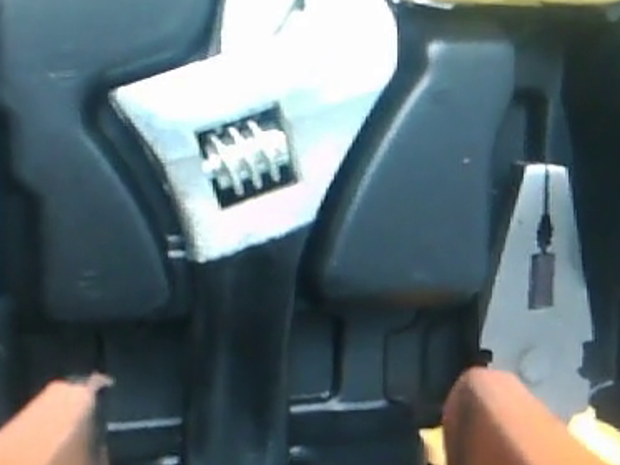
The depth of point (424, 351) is 17.9 cm.
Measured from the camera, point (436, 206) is 14.9 cm away.
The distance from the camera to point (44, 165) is 13.3 cm.
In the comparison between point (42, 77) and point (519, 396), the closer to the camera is point (519, 396).
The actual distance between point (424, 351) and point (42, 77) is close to 9.7 cm.
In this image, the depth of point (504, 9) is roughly 15.5 cm.
